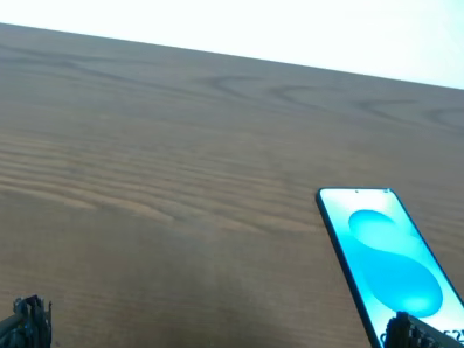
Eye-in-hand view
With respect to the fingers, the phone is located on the right.
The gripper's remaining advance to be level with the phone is 15 cm.
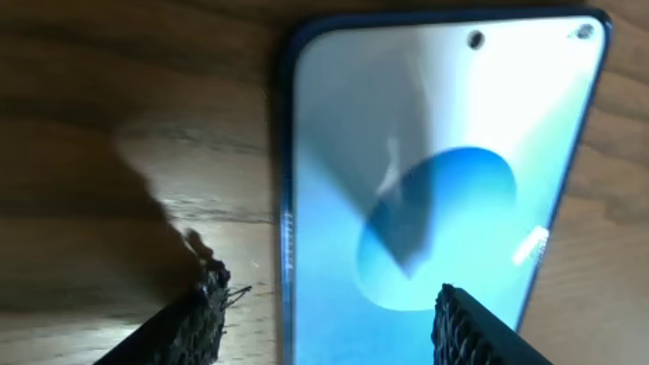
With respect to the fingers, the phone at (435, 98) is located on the right.
